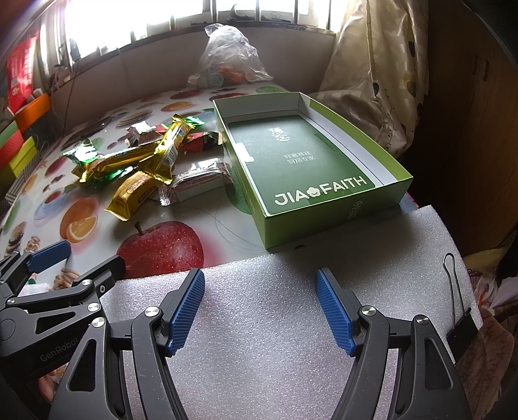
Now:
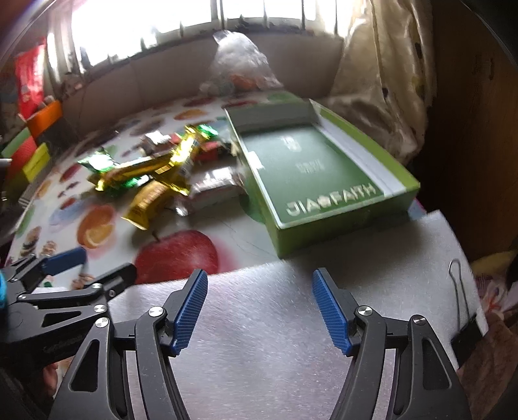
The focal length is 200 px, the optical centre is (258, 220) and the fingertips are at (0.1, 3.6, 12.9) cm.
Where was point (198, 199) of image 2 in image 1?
[182, 189]
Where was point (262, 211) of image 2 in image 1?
[249, 201]
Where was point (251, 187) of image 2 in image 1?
[237, 177]
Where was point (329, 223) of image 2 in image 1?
[319, 215]
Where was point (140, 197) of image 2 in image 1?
[123, 188]
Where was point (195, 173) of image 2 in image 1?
[181, 163]
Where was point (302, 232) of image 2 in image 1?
[291, 224]
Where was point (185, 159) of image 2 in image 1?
[170, 148]
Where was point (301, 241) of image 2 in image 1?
[289, 233]
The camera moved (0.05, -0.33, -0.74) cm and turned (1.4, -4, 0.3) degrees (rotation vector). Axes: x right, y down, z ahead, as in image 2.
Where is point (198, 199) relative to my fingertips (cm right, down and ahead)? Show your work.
In image 1: (182, 189)
Lens distortion: small
With the camera's turn undone = (182, 189) rotated by (-1.4, 4, -0.3) degrees = (198, 195)
Shift in y = 195 - 199 = -4 px, too small to triangulate
Depth: about 17.9 cm
Right of the camera: about -5.6 cm
Down from the camera: about -1.9 cm
Offset = (right, down, depth) - fingertips = (-5.6, -1.9, 17.9) - (0.1, 3.6, 12.9) = (-5.7, -5.5, 5.0) cm
If I closed now, would that point be between the fingertips? no
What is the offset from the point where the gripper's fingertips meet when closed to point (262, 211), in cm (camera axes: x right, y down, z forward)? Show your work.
In image 1: (249, 201)
Lens distortion: small
With the camera's turn undone = (249, 201) rotated by (-1.4, 4, -0.3) degrees = (263, 206)
Shift in y = 206 - 211 = -5 px, too small to triangulate
Depth: about 16.8 cm
Right of the camera = (x - centre x) * depth / focal length = (262 - 258) * 16.8 / 200 = 0.3 cm
Down from the camera = (y - centre y) * depth / focal length = (211 - 220) * 16.8 / 200 = -0.8 cm
Offset = (right, down, depth) - fingertips = (0.3, -0.8, 16.8) - (0.1, 3.6, 12.9) = (0.2, -4.4, 3.9) cm
If I closed now, would that point be between the fingertips? no
